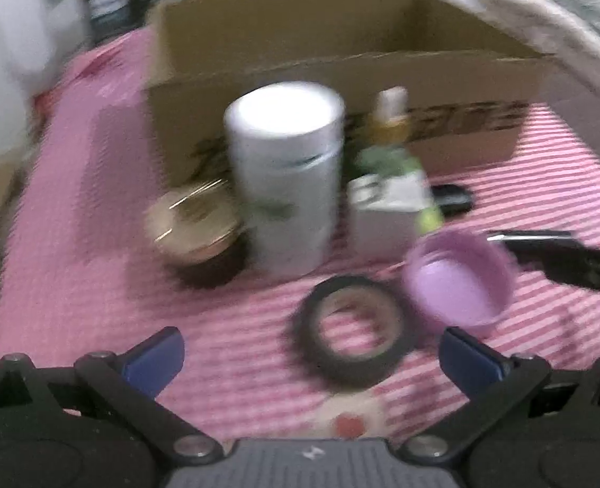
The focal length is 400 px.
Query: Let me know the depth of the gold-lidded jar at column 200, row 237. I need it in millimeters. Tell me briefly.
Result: The camera is 216 mm from the gold-lidded jar at column 200, row 237.
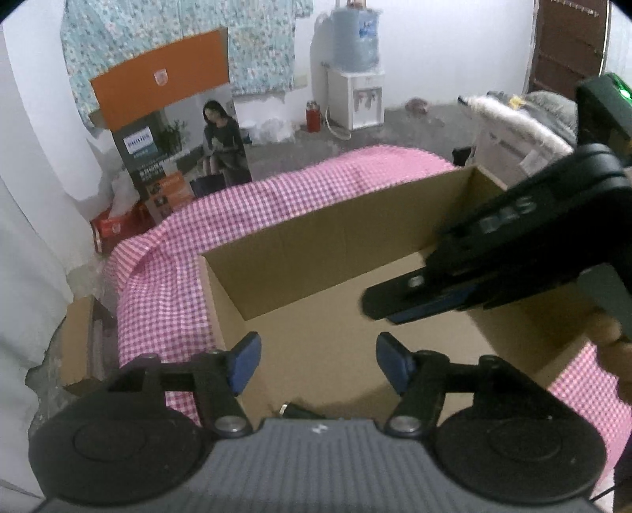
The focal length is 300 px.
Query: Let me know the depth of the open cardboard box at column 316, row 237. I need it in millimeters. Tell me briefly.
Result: The camera is 275 mm from the open cardboard box at column 316, row 237.
